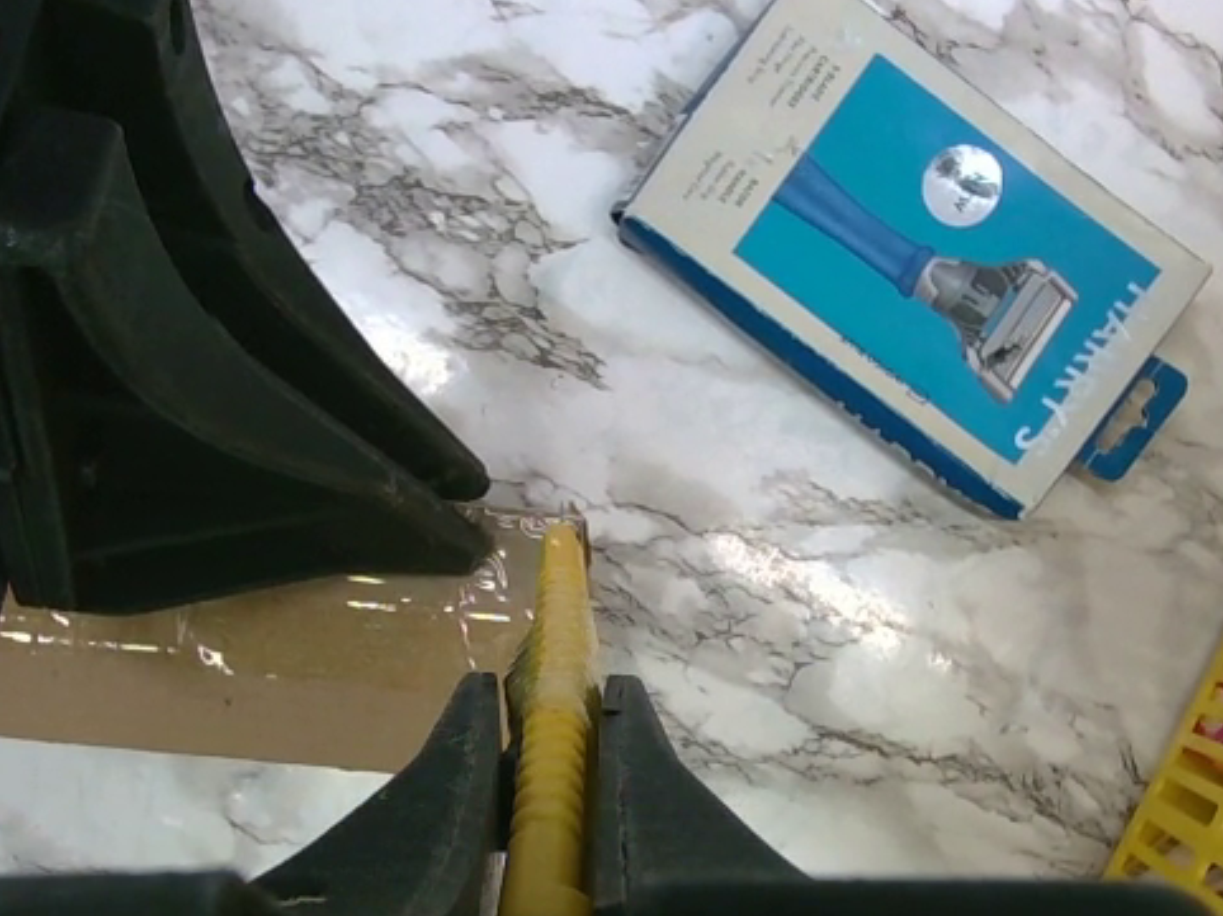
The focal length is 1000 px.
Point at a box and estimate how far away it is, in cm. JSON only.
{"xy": [947, 280], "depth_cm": 36.9}
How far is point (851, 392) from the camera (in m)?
0.373
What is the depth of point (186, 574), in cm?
19.0
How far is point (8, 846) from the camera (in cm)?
40.4
